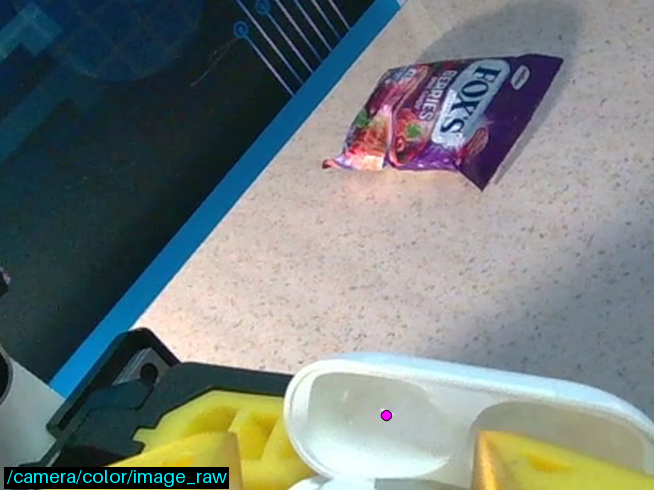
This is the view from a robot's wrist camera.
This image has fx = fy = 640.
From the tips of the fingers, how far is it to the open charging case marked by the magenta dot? 10 millimetres.
